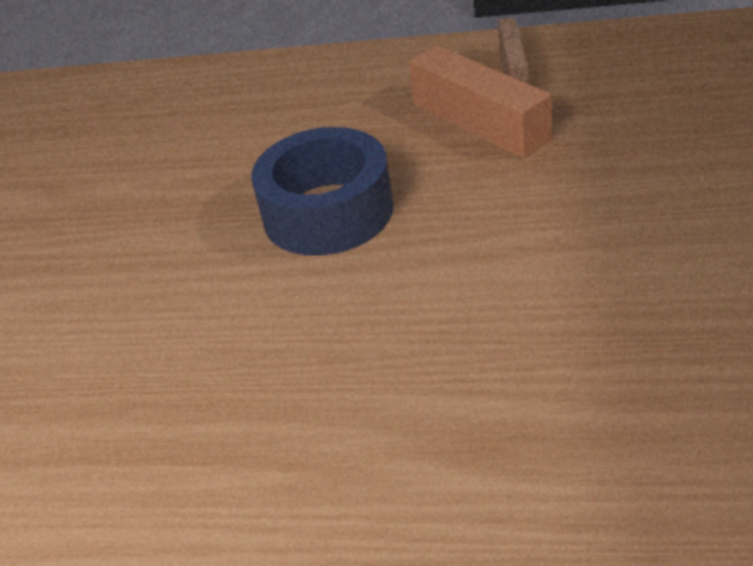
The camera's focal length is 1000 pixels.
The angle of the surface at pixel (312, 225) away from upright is 0 degrees.
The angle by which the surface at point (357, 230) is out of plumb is 0 degrees.
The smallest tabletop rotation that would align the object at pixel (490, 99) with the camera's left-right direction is 49 degrees.
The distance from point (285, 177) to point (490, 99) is 184 mm.
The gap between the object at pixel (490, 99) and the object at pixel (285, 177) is 100 mm.
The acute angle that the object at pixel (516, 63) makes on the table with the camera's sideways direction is 89 degrees.
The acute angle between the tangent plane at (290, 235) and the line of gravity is 0 degrees.
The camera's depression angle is 41 degrees.
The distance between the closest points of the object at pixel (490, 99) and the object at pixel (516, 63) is 20 mm.
